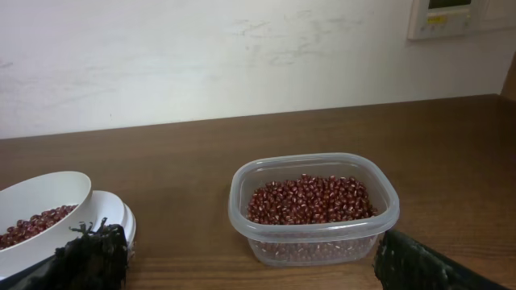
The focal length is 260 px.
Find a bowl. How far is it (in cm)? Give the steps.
Pixel: (334, 242)
Endpoints: (229, 215), (398, 204)
Apparent size = sqrt((398 - 229)**2 + (215 - 204)**2) = 169 px
Real size ~ 15.4 cm
Distance = focal length * real size / apparent size = 260 * 15.4 / 169 = 23.7 cm
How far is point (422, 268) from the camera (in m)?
0.07
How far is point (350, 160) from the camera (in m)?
0.30
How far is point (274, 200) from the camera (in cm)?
30.1
